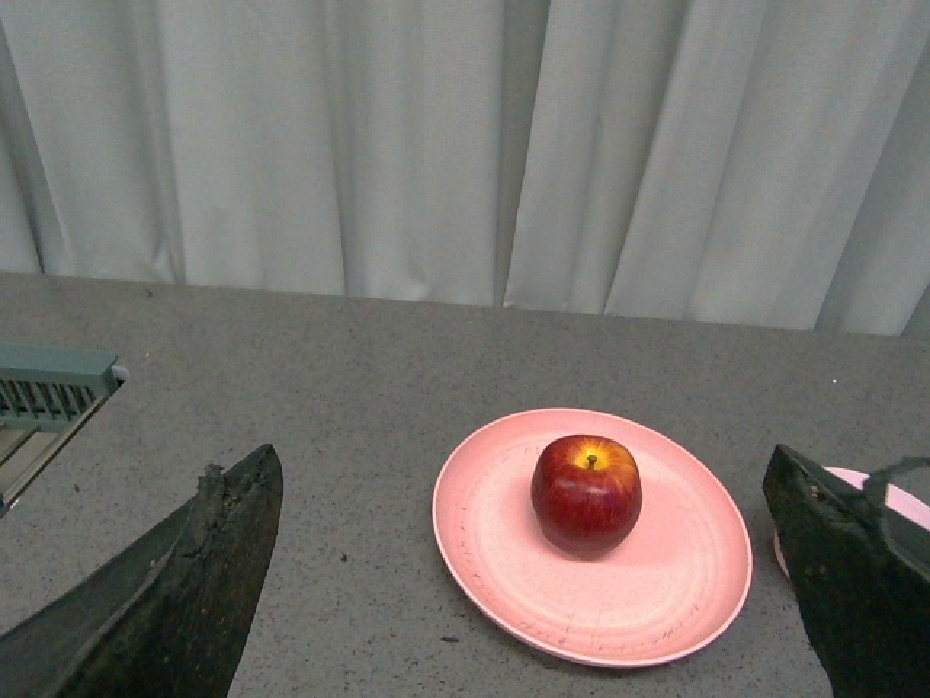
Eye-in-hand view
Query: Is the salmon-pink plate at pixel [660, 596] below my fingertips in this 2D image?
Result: yes
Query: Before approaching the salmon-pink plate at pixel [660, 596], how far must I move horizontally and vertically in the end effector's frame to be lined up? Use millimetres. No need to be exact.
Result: 124 to the right, 271 down
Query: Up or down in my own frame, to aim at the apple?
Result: down
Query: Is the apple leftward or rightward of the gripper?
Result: right
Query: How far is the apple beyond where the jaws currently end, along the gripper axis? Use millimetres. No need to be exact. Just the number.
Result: 207
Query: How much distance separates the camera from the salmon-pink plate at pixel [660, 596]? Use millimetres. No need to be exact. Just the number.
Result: 394
